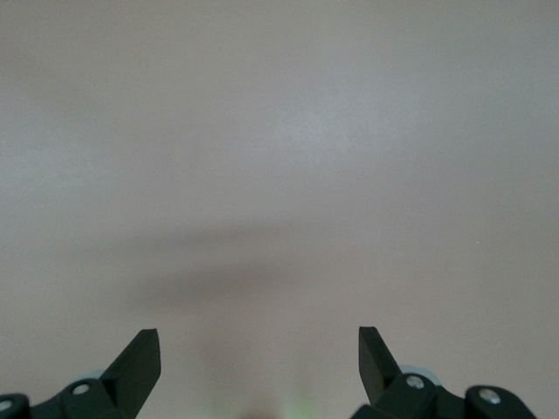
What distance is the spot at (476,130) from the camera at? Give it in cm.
62 centimeters

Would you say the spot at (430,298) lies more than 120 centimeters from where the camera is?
no

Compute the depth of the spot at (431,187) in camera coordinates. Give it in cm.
64 centimeters

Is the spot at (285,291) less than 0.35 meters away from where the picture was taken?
no

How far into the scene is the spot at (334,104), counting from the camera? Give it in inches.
24 inches

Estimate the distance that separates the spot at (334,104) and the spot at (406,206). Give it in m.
0.24 meters

